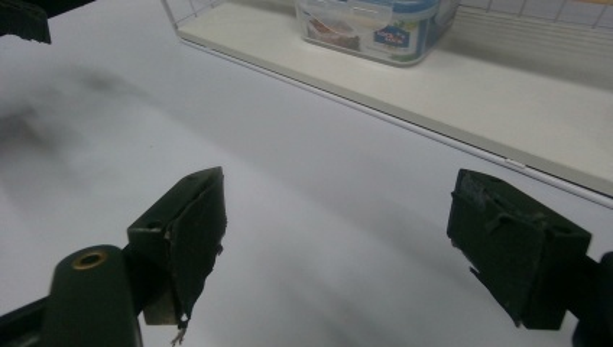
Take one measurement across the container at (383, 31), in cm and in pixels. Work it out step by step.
Physical size ≈ 11.4 cm
Edge pixels: (301, 33), (443, 33)
Size in pixels = 443 - 301 = 142 px
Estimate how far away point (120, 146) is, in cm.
23.8
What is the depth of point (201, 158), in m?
0.220
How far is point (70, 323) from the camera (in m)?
0.049
